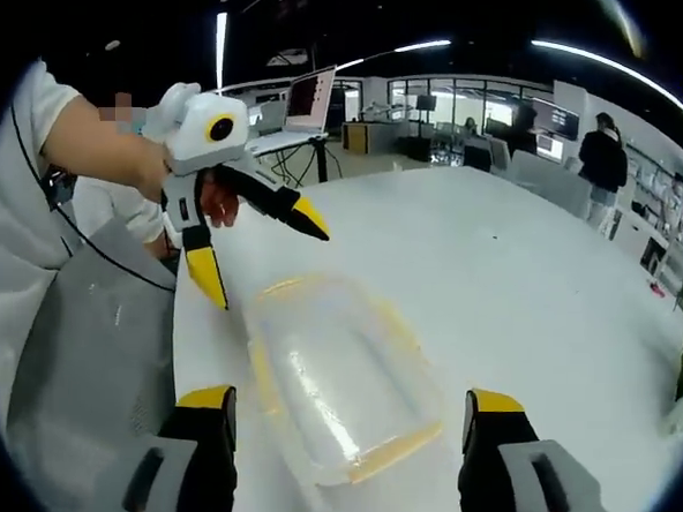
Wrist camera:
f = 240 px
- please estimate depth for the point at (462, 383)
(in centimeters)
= 19.7
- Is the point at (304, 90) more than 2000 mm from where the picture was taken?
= no
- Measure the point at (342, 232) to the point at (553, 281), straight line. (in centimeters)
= 41.1
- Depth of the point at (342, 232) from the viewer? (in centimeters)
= 45.9
